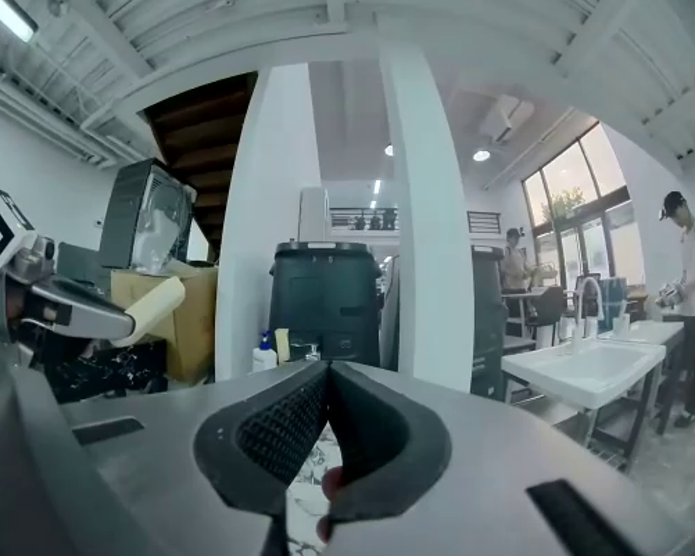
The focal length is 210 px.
| the surface at (x=466, y=225) observed depth (mm) | 689 |
| the dish at (x=150, y=304) z-depth (mm) | 170 |
| more distant: the surface at (x=304, y=189) or the surface at (x=158, y=240) | surface at (x=304, y=189) |
| depth to the surface at (x=197, y=275) (mm) | 832 |
| the surface at (x=495, y=327) observed depth (mm) | 1043 |
| deeper object, the surface at (x=169, y=139) vs the surface at (x=353, y=218) | surface at (x=353, y=218) |
